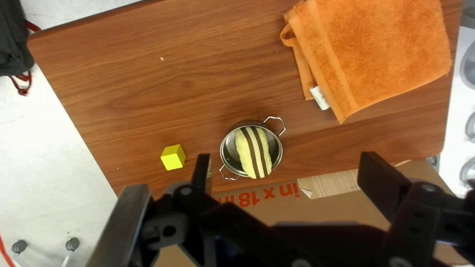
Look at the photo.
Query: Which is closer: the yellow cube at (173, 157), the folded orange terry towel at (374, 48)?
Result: the folded orange terry towel
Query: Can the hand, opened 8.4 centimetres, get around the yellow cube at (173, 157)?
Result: yes
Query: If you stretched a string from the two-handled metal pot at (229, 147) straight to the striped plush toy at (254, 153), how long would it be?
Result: about 6.8 centimetres
